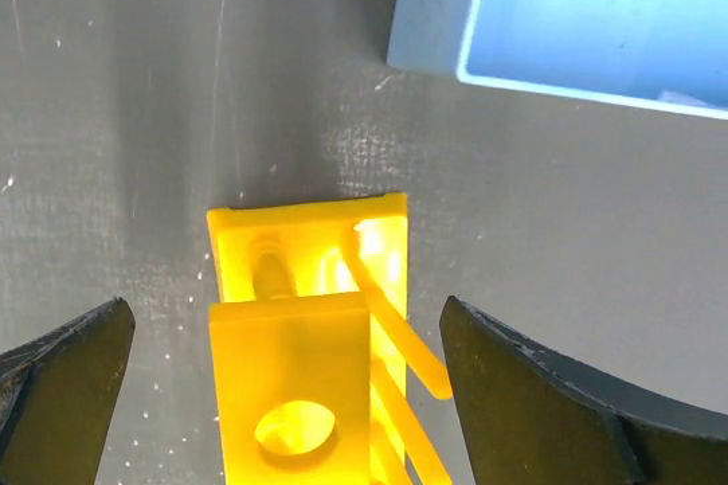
[request] With col = 1 - int(2 * x / width), which index would the blue divided tray at column 602, row 8 get, column 0 or column 1?
[reply] column 0
[request] Which side edge of the image is the blue divided tray at column 602, row 8 close to, left or right?
[reply] right
